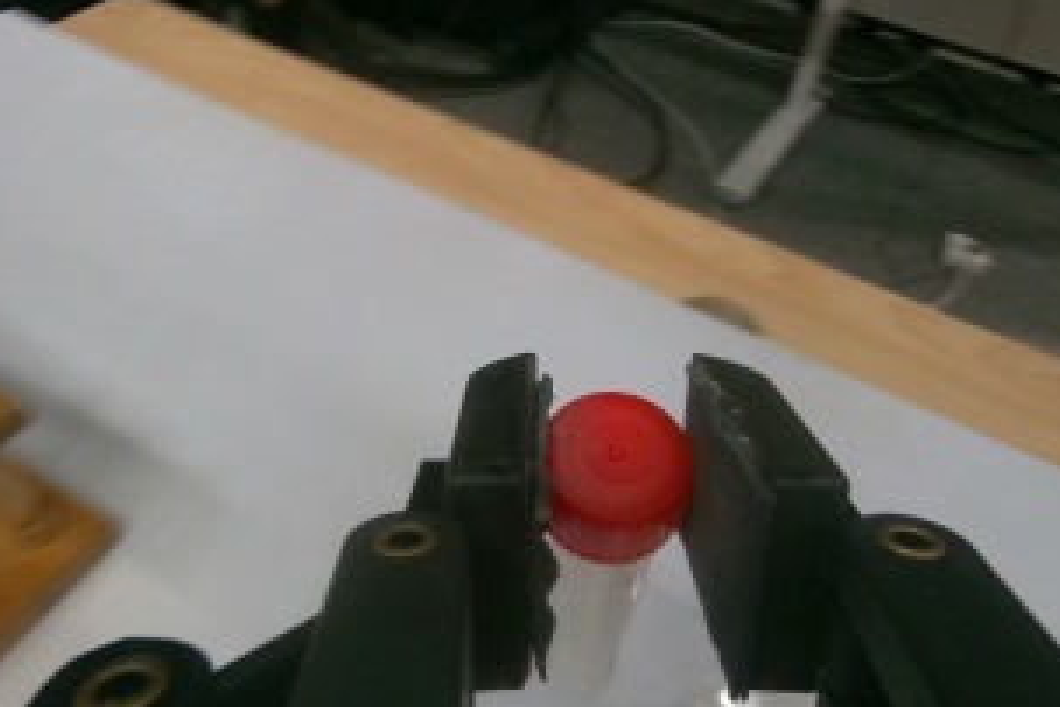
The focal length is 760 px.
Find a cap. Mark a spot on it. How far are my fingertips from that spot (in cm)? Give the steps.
Where the fingertips would meet: pixel (597, 438), depth ≈ 11.2 cm
Cap: pixel (617, 456), depth ≈ 8.7 cm
Forward = object depth − fingertip depth = 8.7 − 11.2 = -2.5 cm
Right of the fingertips ≈ 0.0 cm
Down from the fingertips ≈ 0.0 cm
Total distance = √(forward² + right² + down²) = √((-2.5)² + 0.0² + 0.0²) = 2.5 cm
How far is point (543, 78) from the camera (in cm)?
172.1
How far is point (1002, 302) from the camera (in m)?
1.328
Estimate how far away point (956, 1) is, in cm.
137.7
